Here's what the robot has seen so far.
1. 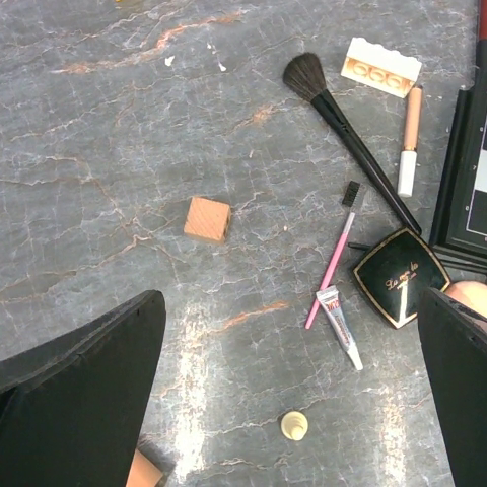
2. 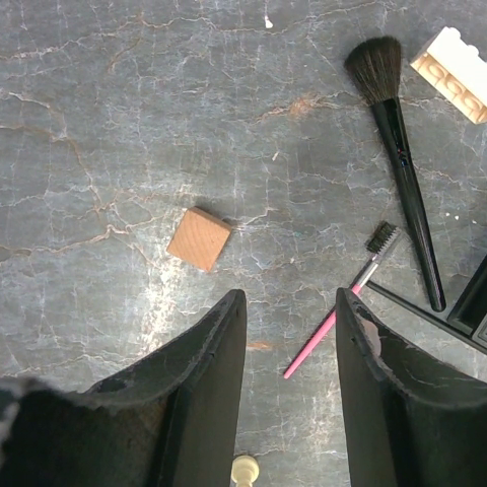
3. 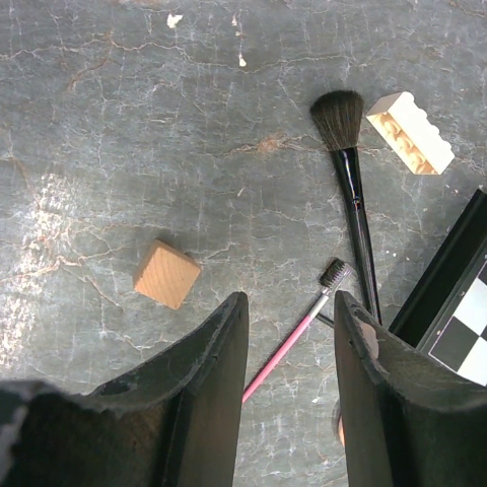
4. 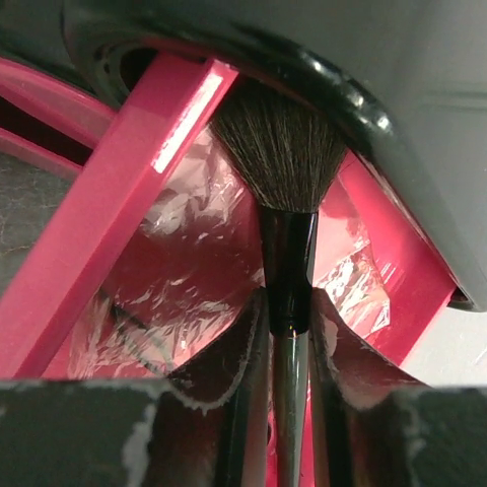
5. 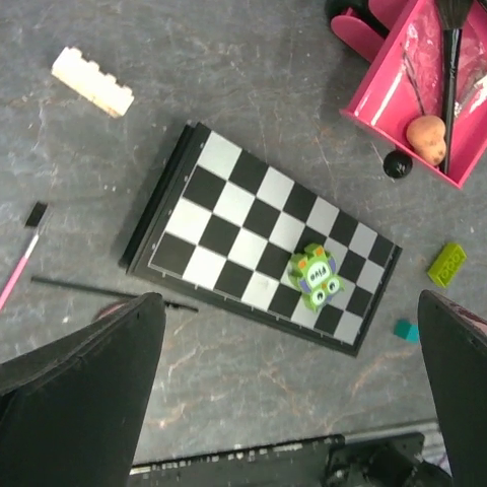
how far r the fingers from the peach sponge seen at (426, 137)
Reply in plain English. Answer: Approximately 34.5 centimeters.
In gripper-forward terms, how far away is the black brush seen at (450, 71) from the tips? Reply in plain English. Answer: 33.9 centimeters or so.
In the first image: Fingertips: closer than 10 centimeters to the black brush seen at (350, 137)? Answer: no
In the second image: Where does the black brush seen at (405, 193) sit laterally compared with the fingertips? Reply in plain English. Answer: Probably 7.9 centimeters right.
